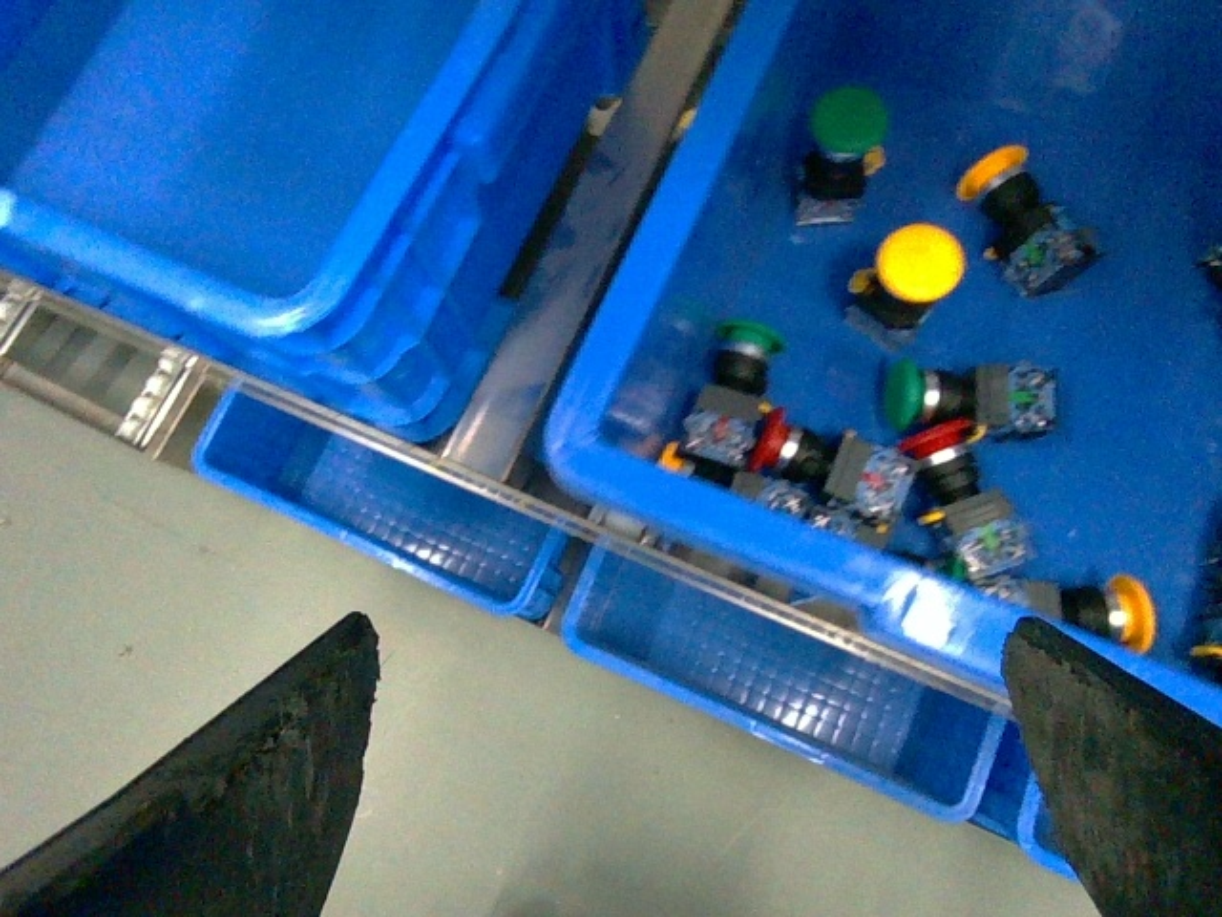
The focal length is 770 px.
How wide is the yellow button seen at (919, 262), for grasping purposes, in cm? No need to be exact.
~4 centimetres.

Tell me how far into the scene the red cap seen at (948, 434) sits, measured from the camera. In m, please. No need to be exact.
~0.36 metres.

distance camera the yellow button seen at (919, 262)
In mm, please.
~349 millimetres.

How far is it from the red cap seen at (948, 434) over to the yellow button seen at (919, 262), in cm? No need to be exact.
~8 centimetres.

